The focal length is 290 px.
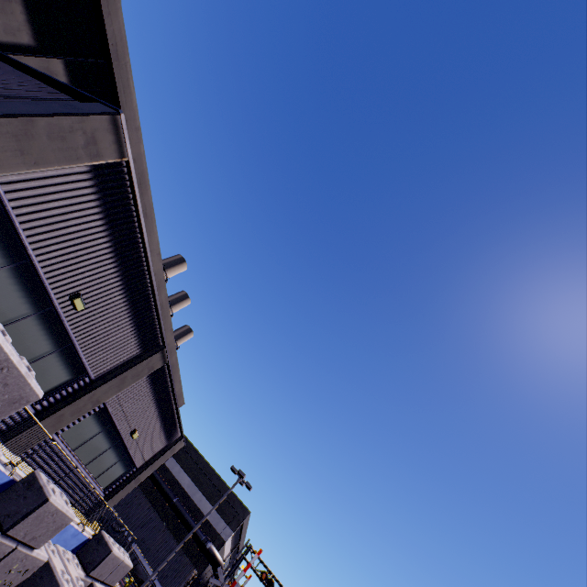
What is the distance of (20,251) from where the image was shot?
6578 millimetres

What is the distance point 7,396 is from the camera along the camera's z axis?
16.8ft

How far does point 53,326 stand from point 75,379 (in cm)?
237

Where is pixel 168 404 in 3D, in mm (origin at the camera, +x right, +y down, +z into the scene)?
(-5995, 5292, 14055)

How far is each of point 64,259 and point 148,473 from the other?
13529 millimetres

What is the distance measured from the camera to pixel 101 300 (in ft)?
28.1

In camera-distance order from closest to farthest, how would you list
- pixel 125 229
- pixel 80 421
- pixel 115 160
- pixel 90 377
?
pixel 115 160 → pixel 125 229 → pixel 90 377 → pixel 80 421

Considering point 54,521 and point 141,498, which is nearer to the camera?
point 54,521

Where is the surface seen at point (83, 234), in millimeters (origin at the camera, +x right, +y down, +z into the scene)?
(-5216, -1466, 7273)

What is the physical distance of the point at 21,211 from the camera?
613 cm

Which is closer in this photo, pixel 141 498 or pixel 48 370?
pixel 48 370

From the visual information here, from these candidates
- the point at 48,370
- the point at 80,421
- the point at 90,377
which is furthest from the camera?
the point at 80,421

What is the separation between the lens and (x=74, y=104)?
6344 mm

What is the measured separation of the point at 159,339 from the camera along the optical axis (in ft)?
37.1

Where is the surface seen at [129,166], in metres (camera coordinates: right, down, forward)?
(-3.96, -3.07, 7.10)

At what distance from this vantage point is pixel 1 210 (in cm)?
597

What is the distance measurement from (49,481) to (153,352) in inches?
178

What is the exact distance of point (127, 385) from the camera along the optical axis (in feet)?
36.0

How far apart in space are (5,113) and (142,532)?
33449mm

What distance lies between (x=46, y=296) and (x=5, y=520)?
17.3 feet

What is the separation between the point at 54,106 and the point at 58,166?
1172 mm

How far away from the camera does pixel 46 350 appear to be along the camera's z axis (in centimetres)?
821

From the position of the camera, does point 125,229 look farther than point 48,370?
No
